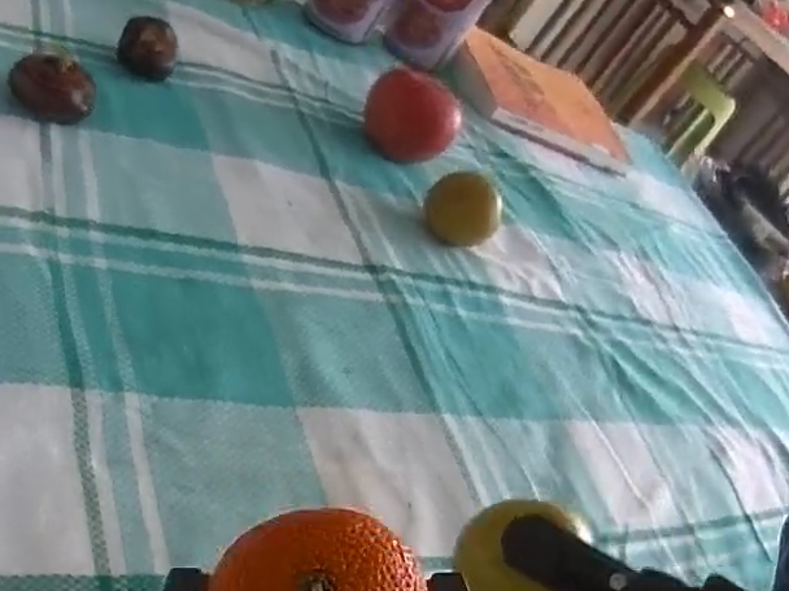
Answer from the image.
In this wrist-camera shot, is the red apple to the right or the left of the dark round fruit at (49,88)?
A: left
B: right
B

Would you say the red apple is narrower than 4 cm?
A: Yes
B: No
B

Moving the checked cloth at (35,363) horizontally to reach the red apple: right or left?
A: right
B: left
A

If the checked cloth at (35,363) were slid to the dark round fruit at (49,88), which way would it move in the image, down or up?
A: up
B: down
A

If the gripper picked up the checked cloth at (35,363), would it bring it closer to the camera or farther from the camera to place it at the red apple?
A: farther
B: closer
A

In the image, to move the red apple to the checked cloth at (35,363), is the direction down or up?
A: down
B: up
A

